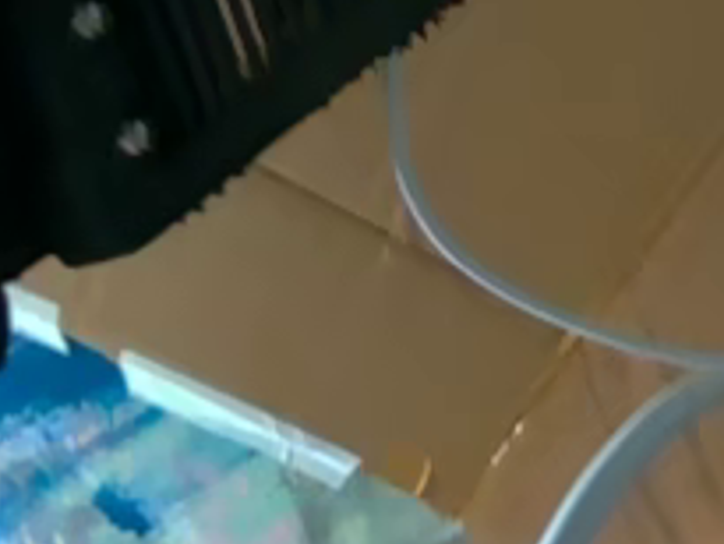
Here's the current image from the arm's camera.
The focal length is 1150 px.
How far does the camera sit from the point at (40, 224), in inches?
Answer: That's 8.6in.
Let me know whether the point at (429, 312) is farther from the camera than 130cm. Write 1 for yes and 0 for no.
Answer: 0
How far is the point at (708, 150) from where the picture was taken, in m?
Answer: It's roughly 0.912m from the lens.
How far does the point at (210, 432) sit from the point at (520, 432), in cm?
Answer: That's roughly 28.2cm.
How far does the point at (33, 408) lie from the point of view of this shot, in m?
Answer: Estimated at 1.040m.
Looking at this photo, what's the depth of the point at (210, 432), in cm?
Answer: Close to 104.2cm.
